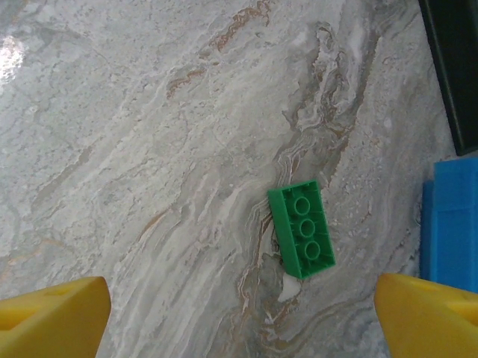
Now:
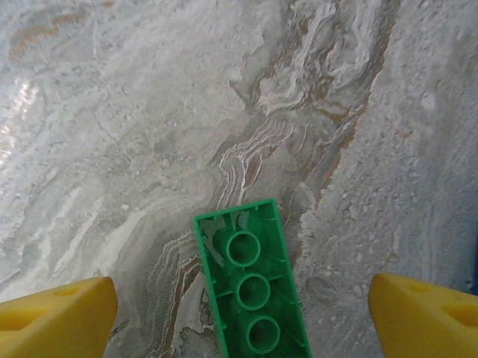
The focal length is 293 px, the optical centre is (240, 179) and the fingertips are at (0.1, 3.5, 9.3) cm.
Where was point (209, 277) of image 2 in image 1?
[287, 220]
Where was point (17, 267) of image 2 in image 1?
[179, 219]
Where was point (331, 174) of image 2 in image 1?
[336, 166]
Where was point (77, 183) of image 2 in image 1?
[206, 171]
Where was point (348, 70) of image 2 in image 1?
[344, 103]
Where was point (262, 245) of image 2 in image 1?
[308, 205]
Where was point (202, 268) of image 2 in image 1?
[274, 219]
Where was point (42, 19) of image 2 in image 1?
[181, 74]
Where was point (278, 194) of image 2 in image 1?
[309, 178]
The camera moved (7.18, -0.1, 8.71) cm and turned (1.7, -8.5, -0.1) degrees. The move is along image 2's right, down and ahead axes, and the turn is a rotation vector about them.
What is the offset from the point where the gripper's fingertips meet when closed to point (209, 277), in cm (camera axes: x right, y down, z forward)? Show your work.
Match in image 1: (287, 220)
Lens distortion: small
With the camera's turn undone = (287, 220) rotated by (-1.7, 8.5, 0.1) degrees = (333, 231)
Shift in x = 333 − 209 = 124 px
Pixels from centre = 333 − 240 = 93 px
Depth = (focal length × move right − pixels from centre × move ahead) / shift = (293 × 7.18 − 93 × 8.71) / 124 = (2103.74 − 810.03) / 124 = 1293.71 / 124 = 10.4 cm
Right of the camera = (x − centre x) × depth / focal length = (209 − 240) × 10.4 / 293 = -1.1 cm
Down from the camera = (y − centre y) × depth / focal length = (277 − 179) × 10.4 / 293 = 3.5 cm
Offset = (right, down, depth) − fingertips = (-1.1, 3.5, 10.4) − (0.1, 3.5, 9.3) = (-1.2, 0.0, 1.1) cm
Between the fingers? maybe
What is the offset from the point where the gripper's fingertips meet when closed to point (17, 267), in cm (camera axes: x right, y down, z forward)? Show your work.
Match in image 1: (179, 219)
Lens distortion: small
With the camera's turn undone = (179, 219) rotated by (-1.7, 8.5, 0.1) degrees = (223, 227)
Shift in x = 223 − 17 = 206 px
Pixels from centre = 223 − 240 = -17 px
Depth = (focal length × move right − pixels from centre × move ahead) / shift = (293 × 7.18 − (-17) × 8.71) / 206 = (2103.74 − (-148.07)) / 206 = 2251.81 / 206 = 10.9 cm
Right of the camera = (x − centre x) × depth / focal length = (17 − 240) × 10.9 / 293 = -8.3 cm
Down from the camera = (y − centre y) × depth / focal length = (267 − 179) × 10.9 / 293 = 3.3 cm
Offset = (right, down, depth) − fingertips = (-8.3, 3.3, 10.9) − (0.1, 3.5, 9.3) = (-8.4, -0.2, 1.6) cm
Between the fingers? no
